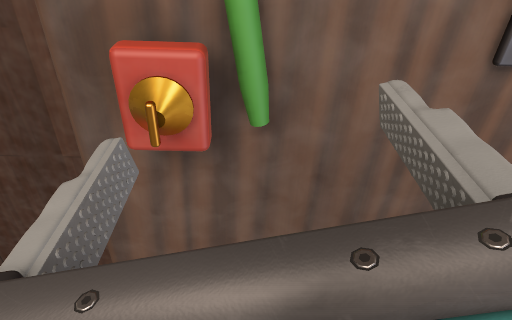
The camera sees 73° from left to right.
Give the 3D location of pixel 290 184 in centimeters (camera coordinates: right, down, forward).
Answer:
(4.2, 3.0, 42.1)

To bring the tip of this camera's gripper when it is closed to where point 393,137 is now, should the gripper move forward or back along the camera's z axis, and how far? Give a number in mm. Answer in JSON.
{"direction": "back", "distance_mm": 19}

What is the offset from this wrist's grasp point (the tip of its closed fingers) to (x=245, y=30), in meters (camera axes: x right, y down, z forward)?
(-0.006, -0.096, 0.140)

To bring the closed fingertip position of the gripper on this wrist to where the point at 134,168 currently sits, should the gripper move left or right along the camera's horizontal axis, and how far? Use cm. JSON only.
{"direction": "left", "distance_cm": 5.2}

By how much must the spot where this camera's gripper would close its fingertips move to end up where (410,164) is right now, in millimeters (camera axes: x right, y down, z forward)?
(56, 14, -32)

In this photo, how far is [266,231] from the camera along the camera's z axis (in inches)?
18.30

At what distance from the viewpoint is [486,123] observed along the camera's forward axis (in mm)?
378

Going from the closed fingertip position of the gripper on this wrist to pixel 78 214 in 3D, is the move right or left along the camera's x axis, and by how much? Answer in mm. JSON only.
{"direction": "left", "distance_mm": 55}

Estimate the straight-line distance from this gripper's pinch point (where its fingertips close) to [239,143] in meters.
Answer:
0.24

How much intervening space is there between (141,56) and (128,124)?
0.216 feet

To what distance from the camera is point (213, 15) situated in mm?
311

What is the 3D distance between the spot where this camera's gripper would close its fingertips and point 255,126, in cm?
19.8

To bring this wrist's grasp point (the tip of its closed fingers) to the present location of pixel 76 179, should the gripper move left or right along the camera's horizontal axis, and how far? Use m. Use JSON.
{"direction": "left", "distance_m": 0.063}

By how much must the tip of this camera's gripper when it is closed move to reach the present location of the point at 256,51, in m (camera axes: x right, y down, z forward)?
(0.003, -0.082, 0.152)

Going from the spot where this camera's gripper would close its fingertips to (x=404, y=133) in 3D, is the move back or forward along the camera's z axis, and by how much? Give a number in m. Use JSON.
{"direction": "back", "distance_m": 0.032}

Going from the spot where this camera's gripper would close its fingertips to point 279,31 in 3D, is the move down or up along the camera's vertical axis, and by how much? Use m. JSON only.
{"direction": "up", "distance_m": 0.106}

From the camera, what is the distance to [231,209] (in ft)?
1.45

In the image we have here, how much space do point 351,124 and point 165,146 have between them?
0.643ft

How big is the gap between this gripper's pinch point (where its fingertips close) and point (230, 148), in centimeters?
24.0

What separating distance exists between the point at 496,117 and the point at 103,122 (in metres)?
0.42
